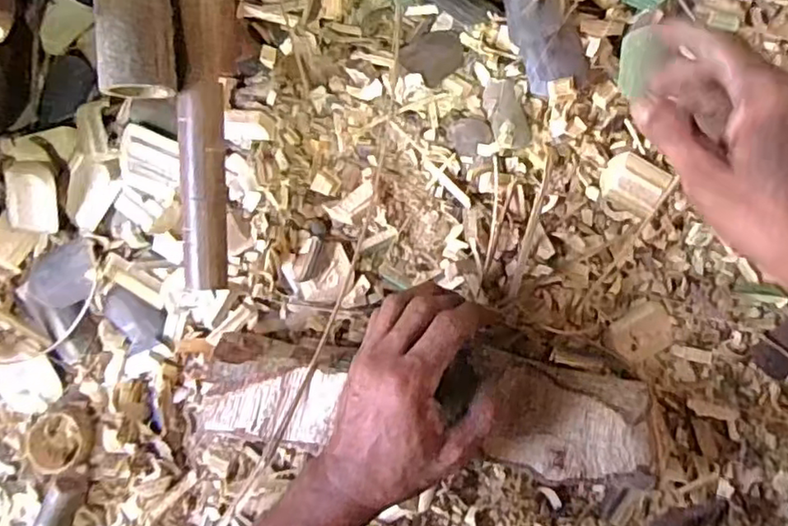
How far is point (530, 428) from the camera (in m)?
0.442
